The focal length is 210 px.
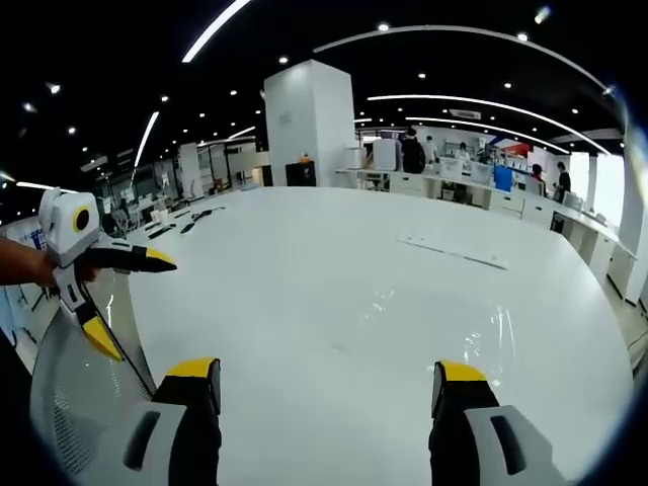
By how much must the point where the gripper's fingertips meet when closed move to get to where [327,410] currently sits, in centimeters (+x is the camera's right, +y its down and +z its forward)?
(-0.9, 10.1, 5.6)

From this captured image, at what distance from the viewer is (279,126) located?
9.373ft

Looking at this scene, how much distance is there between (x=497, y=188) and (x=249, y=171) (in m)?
6.313

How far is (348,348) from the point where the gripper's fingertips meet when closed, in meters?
0.144

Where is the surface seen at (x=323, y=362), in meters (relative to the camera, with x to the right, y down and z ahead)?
(-0.002, 0.125, 0.241)

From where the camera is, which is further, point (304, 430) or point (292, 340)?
point (292, 340)

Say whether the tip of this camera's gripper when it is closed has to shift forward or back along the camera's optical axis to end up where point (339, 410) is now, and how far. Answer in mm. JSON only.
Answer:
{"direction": "forward", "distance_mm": 54}

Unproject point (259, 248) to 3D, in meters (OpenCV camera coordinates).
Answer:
(-0.177, -0.033, 0.559)

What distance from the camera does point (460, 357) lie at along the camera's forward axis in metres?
0.216

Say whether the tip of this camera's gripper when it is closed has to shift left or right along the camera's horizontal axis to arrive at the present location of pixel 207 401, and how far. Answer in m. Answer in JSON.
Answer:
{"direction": "left", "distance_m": 0.055}

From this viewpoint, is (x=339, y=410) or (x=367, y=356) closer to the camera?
(x=339, y=410)

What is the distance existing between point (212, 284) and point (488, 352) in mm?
514

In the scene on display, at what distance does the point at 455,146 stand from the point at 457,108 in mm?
1126

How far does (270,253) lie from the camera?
1.724ft

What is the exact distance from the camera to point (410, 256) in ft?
1.522

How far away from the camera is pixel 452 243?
52.0cm

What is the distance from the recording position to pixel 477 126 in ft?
12.610

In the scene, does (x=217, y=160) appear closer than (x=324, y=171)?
No

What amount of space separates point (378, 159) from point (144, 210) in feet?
16.773

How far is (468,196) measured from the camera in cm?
333.2

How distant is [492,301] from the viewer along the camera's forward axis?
0.972 feet

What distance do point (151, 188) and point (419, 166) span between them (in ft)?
22.818

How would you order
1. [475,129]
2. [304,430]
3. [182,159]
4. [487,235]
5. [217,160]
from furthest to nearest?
[217,160] > [182,159] > [475,129] > [487,235] > [304,430]

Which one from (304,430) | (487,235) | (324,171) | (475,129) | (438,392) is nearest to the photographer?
(438,392)

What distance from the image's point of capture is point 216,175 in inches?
229.18

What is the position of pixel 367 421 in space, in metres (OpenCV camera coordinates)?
(0.042, 0.161, 0.167)

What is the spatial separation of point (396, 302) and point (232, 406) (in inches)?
11.17
